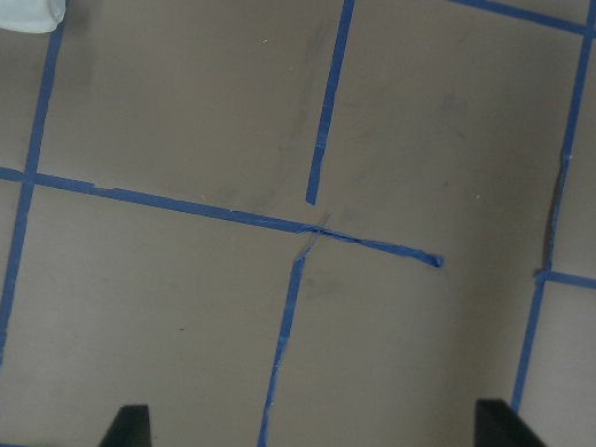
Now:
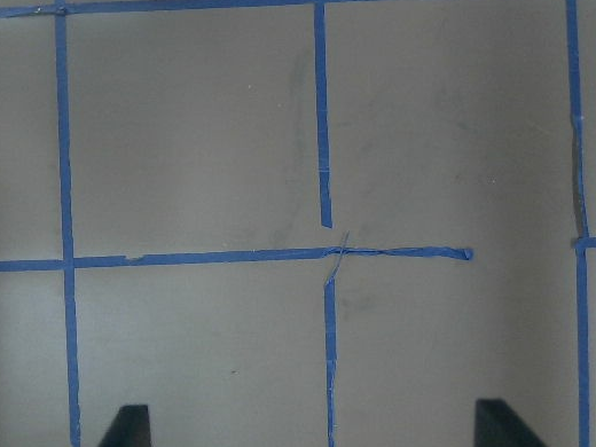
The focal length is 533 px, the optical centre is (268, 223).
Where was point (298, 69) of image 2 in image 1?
[319, 37]
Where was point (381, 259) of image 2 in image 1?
[355, 248]
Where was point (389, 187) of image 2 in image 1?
[379, 178]
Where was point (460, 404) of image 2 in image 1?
[396, 405]
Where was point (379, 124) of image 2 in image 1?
[385, 113]
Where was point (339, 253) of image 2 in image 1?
[316, 233]
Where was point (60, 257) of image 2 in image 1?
[21, 168]
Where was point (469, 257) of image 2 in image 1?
[439, 264]
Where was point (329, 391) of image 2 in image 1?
[273, 368]
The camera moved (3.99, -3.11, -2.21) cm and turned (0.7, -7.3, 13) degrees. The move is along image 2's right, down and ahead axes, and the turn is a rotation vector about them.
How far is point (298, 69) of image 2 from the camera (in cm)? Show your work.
Match in image 1: (319, 37)
Lens distortion: small
Without the rotation = (319, 37) rotated by (-0.7, 7.3, -13) degrees = (344, 27)
Shift in x = 344 - 298 = 46 px
Pixels from centre = 344 - 268 = 76 px
Depth = (focal length * move right - pixels from centre * move ahead) / shift = (533 * 3.99 - 76 * (-2.21)) / 46 = (2126.67 - (-167.96)) / 46 = 2294.63 / 46 = 49.9 cm
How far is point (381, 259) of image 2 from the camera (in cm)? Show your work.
Match in image 1: (355, 248)
Lens distortion: small
Without the rotation = (355, 248) rotated by (-0.7, 7.3, -13) degrees = (430, 227)
Shift in x = 430 - 381 = 49 px
Pixels from centre = 430 - 268 = 162 px
Depth = (focal length * move right - pixels from centre * move ahead) / shift = (533 * 3.99 - 162 * (-2.21)) / 49 = (2126.67 - (-358.02)) / 49 = 2484.69 / 49 = 50.7 cm
